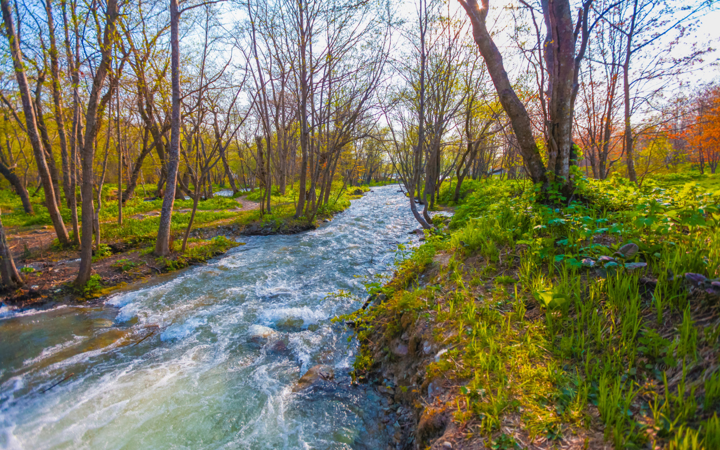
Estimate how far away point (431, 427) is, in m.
2.25
